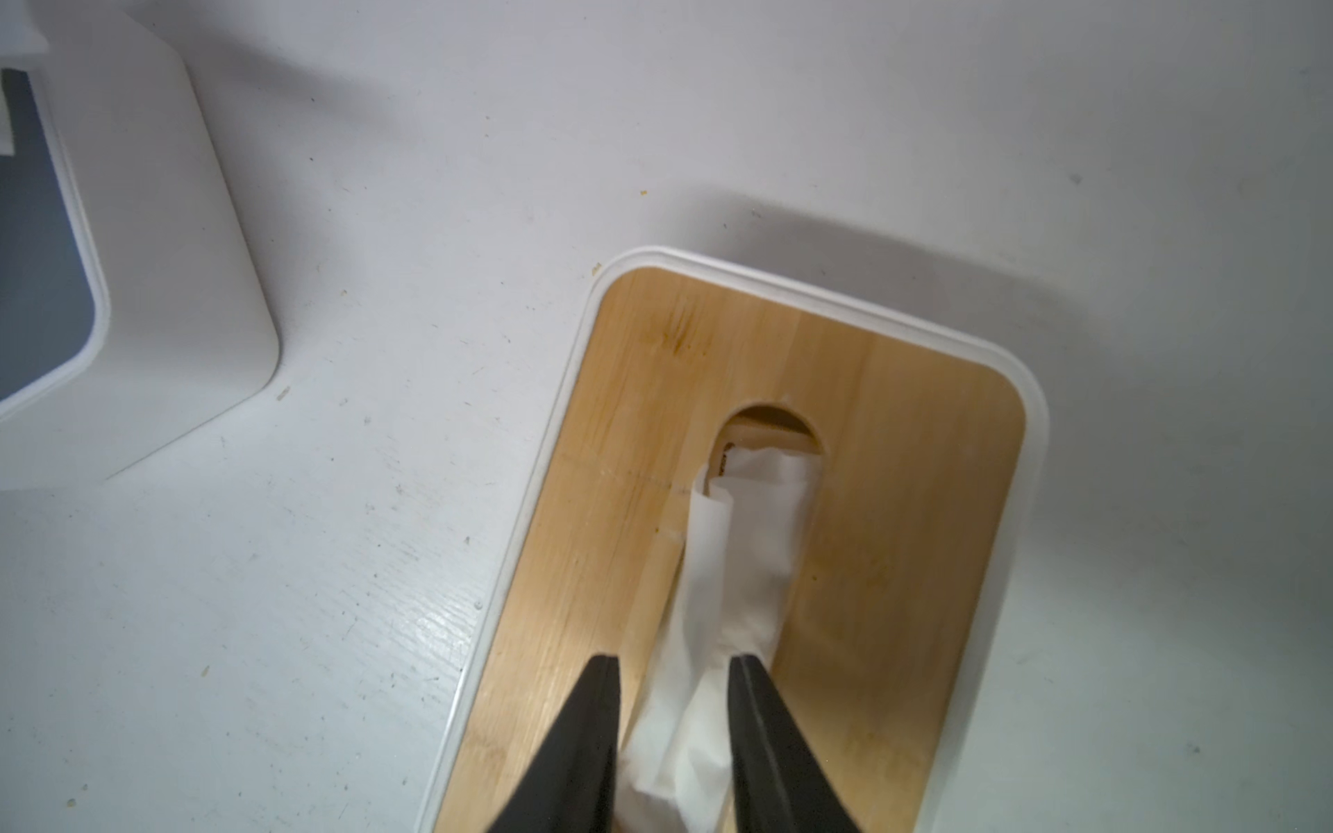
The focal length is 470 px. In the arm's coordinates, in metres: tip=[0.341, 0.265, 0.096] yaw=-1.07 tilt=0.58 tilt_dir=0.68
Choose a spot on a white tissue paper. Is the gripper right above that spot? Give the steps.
White tissue paper: at (691, 788)
Where the gripper would land: (680, 639)
Gap right in the picture ~ 0.002 m
Gap up in the picture ~ -0.038 m
Picture right, in the arm's axes = (cos(yaw), sin(yaw)) = (cos(-1.07), sin(-1.07)) = (0.480, -0.877)
Picture up, in the arm's axes = (-sin(yaw), cos(yaw)) = (0.877, 0.480)
Move = gap right * picture right + gap up * picture up = 0.002 * (0.480, -0.877) + (-0.038) * (0.877, 0.480) = (-0.032, -0.020) m
New position = tip + move = (0.341, 0.265) + (-0.032, -0.020) = (0.309, 0.245) m
Length of the move = sqrt((-0.032)**2 + (-0.020)**2) = 0.038 m
Lined up (within 0.02 m)? 0.038 >= 0.02, so no
